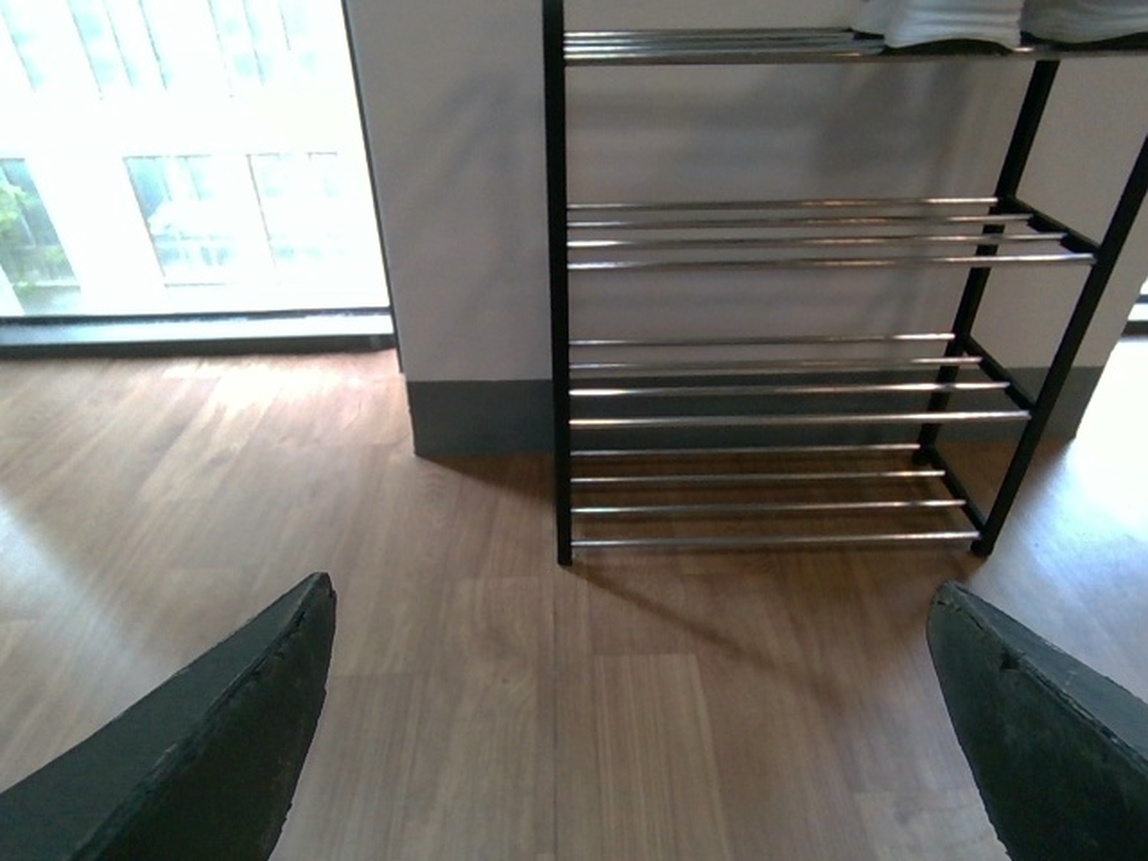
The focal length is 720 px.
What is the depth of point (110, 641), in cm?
76.0
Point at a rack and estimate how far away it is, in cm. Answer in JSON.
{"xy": [867, 488], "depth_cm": 98.2}
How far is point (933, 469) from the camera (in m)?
1.035
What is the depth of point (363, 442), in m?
1.098
